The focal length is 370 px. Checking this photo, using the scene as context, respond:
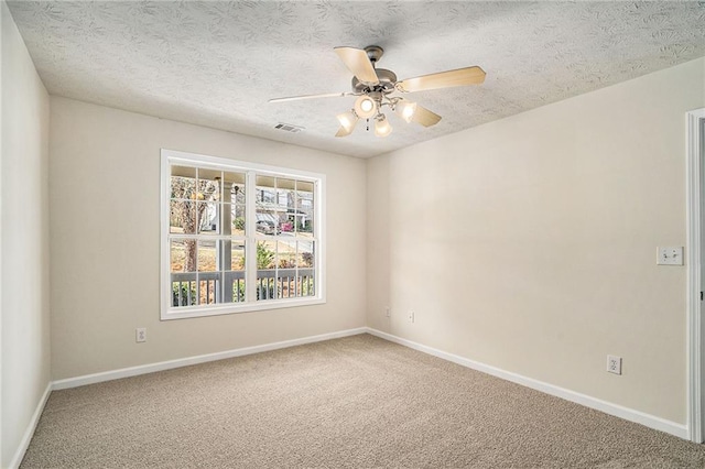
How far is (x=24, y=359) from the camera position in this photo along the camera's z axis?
2.31 m

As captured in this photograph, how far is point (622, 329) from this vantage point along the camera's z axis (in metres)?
2.75

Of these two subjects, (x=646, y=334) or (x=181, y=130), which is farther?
(x=181, y=130)

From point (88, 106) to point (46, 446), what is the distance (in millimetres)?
2676

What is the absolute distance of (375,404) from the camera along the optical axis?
2.91 m

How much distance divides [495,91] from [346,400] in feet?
9.03

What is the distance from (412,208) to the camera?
455cm

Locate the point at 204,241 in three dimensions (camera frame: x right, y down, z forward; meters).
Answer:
(-1.62, 0.08, 4.05)

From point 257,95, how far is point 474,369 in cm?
329

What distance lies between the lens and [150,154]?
3.60 metres

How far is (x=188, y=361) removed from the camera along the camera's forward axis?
3.77 m

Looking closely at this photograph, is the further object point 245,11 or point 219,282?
point 219,282

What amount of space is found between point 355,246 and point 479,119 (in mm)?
2350

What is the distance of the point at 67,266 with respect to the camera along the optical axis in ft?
10.4

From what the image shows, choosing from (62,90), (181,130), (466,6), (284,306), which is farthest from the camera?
(284,306)

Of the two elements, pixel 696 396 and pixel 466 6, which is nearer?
pixel 466 6

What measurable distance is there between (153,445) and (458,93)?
3.31 metres

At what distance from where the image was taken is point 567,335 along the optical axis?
3.06m

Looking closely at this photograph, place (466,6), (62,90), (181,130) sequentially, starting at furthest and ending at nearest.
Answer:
1. (181,130)
2. (62,90)
3. (466,6)

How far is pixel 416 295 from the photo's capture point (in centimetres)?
448

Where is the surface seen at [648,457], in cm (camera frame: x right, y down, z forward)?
(177, 134, 222)

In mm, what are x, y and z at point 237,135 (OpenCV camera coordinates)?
(-1289, -1104, 4141)

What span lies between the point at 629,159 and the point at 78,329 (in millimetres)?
4662
